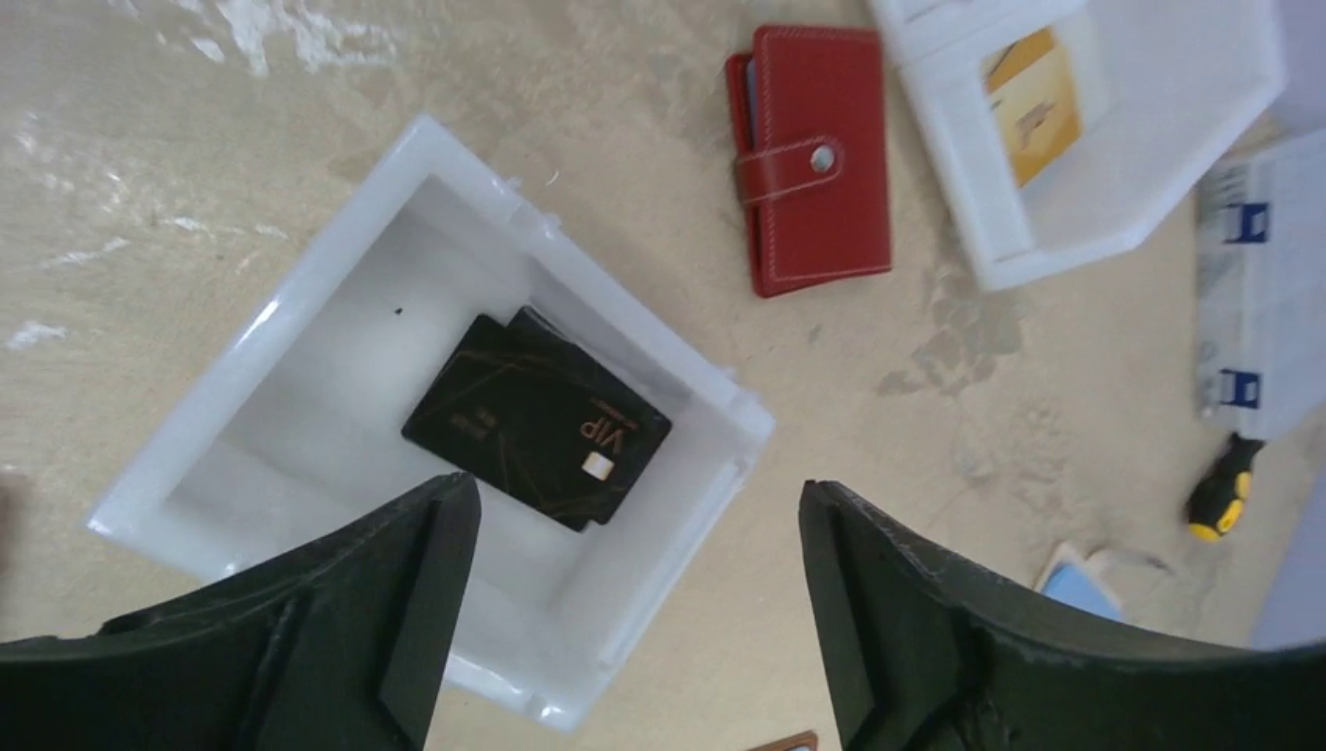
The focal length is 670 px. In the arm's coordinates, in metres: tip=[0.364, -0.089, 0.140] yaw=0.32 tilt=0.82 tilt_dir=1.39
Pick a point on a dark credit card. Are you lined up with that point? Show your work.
Dark credit card: pixel (527, 415)
Spot straight below the gripper: (498, 401)
Error right in the picture ≈ 0.011 m
Error up in the picture ≈ -0.006 m
Picture right, in the arm's axes = (cos(yaw), sin(yaw)) = (cos(0.32), sin(0.32)) = (0.949, 0.315)
Picture up, in the arm's axes = (-sin(yaw), cos(yaw)) = (-0.315, 0.949)
Move = error right × picture right + error up × picture up = 0.011 × (0.949, 0.315) + (-0.006) × (-0.315, 0.949) = (0.012, -0.002) m
Target = tip + move = (0.364, -0.089) + (0.012, -0.002) = (0.376, -0.091) m
Length of the move = √(0.012² + (-0.002)²) = 0.012 m
Lined up (within 0.02 m)? 0.012 < 0.02, so yes
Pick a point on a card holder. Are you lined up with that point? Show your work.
Card holder: pixel (807, 77)
Spot straight below the gripper: (498, 401)
Error right in the picture ≈ 0.124 m
Error up in the picture ≈ 0.131 m
Picture right, in the arm's axes = (cos(yaw), sin(yaw)) = (cos(0.32), sin(0.32)) = (0.949, 0.315)
Picture up, in the arm's axes = (-sin(yaw), cos(yaw)) = (-0.315, 0.949)
Move = error right × picture right + error up × picture up = 0.124 × (0.949, 0.315) + 0.131 × (-0.315, 0.949) = (0.076, 0.163) m
Target = tip + move = (0.364, -0.089) + (0.076, 0.163) = (0.440, 0.074) m
Length of the move = √(0.076² + 0.163²) = 0.180 m
Lined up (within 0.02 m)? 0.180 ≥ 0.02, so no
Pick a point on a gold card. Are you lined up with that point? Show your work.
Gold card: pixel (1029, 71)
Spot straight below the gripper: (498, 401)
Error right in the picture ≈ 0.287 m
Error up in the picture ≈ 0.162 m
Picture right, in the arm's axes = (cos(yaw), sin(yaw)) = (cos(0.32), sin(0.32)) = (0.949, 0.315)
Picture up, in the arm's axes = (-sin(yaw), cos(yaw)) = (-0.315, 0.949)
Move = error right × picture right + error up × picture up = 0.287 × (0.949, 0.315) + 0.162 × (-0.315, 0.949) = (0.221, 0.244) m
Target = tip + move = (0.364, -0.089) + (0.221, 0.244) = (0.585, 0.155) m
Length of the move = √(0.221² + 0.244²) = 0.329 m
Lined up (within 0.02 m)? 0.329 ≥ 0.02, so no
